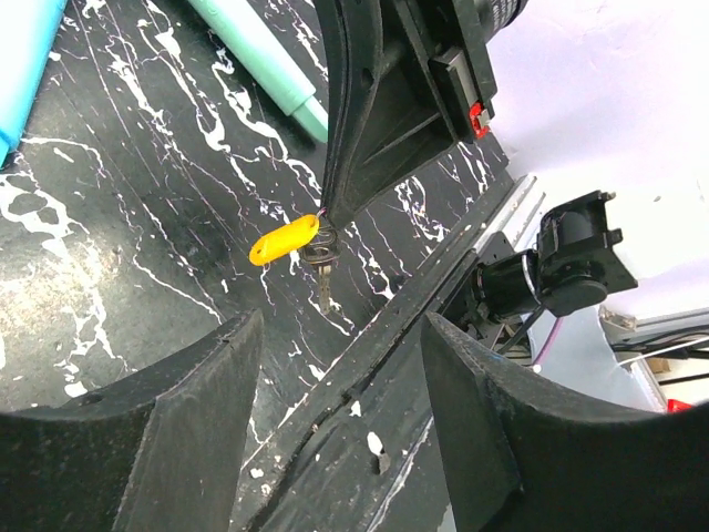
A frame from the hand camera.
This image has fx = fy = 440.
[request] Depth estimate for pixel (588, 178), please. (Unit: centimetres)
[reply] Roughly 62.6 centimetres.
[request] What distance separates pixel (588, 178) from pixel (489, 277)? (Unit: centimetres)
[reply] Roughly 30.9 centimetres.
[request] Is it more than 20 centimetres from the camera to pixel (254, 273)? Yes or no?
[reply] Yes.
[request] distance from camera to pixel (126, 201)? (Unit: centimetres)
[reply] Roughly 25.2 centimetres.
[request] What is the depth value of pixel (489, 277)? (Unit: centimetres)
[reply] Roughly 44.5 centimetres.
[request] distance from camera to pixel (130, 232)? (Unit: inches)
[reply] Roughly 9.7 inches.
